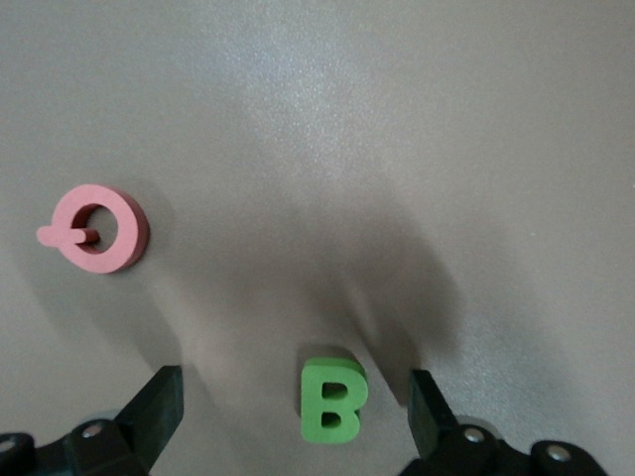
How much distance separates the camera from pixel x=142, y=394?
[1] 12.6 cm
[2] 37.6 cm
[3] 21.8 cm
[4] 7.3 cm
1
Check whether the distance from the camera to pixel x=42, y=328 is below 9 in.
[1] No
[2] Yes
2
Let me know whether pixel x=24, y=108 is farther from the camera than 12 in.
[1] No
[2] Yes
1
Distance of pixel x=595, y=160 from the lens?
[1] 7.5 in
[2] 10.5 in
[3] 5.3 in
3
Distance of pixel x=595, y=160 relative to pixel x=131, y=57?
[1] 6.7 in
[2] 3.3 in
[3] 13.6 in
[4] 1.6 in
1
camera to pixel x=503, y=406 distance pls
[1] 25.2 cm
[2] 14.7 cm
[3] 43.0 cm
2
